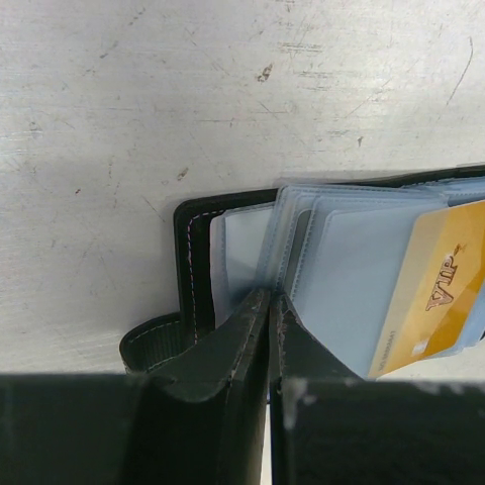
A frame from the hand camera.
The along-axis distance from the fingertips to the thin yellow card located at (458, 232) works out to 2.7 cm.
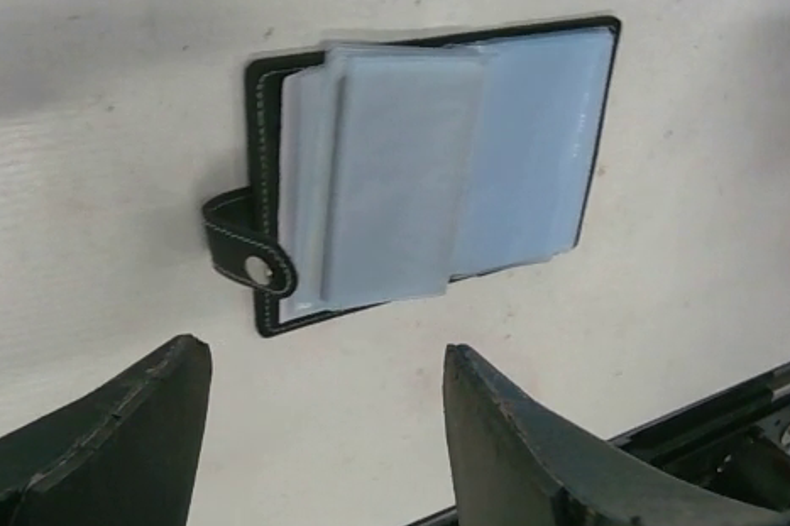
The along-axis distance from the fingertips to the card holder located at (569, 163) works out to 14.6 cm.
